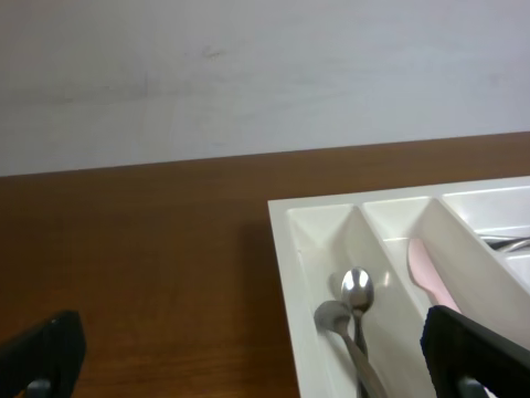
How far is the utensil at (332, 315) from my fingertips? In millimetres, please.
228 mm

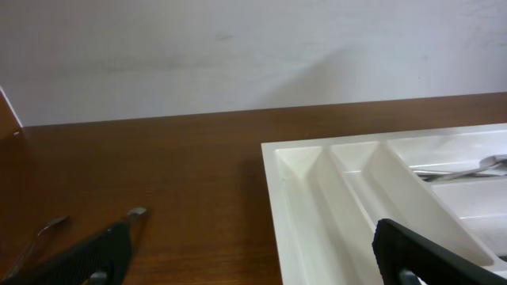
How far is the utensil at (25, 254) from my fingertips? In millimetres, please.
342 mm

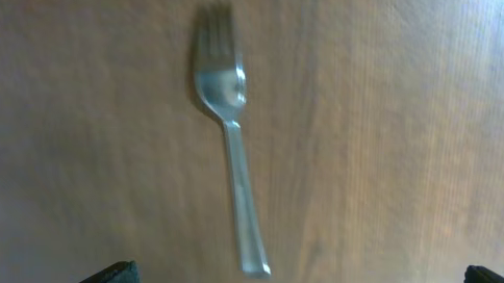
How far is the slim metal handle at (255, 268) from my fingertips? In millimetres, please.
163 mm

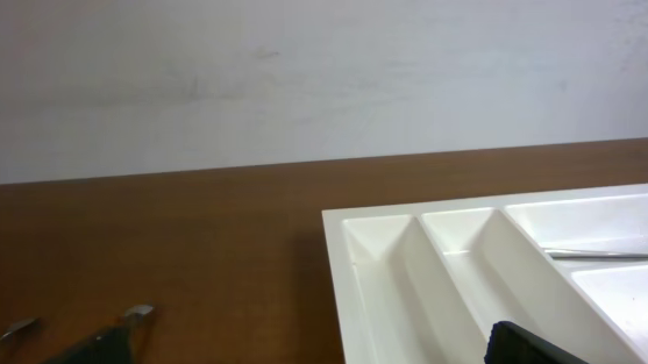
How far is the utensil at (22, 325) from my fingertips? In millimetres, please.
358 mm

